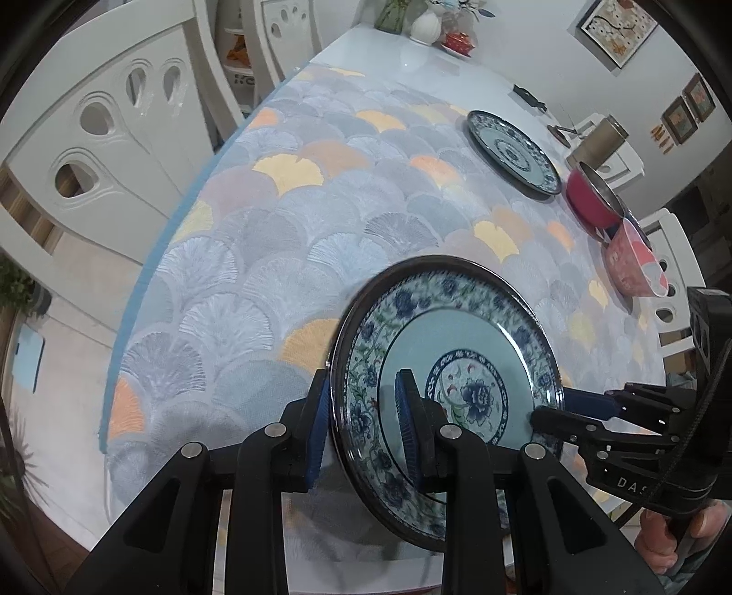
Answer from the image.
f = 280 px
- Which lies at the greater depth: the spot at pixel (310,419) or the spot at pixel (523,240)?
- the spot at pixel (523,240)
- what is distance of the spot at pixel (375,332) to the camera
(in centimeters)
- 13.0 centimeters
- Tell me how far into the scene the spot at pixel (416,99) sits, measured from the camera. (in centimeters)
- 31.9 centimeters
- the camera and the spot at pixel (568,399) more than 40 centimeters apart? Yes or no?
- no
- How much distance separates the camera from the spot at pixel (396,266)? (in centimeters)
- 14.3 centimeters
- What's the range from the camera to the spot at pixel (524,413)? (in centimeters)
- 14.7 centimeters
- Kindly provide the distance between the spot at pixel (310,419) and the spot at pixel (396,266). (in centimeters)
- 8.8 centimeters
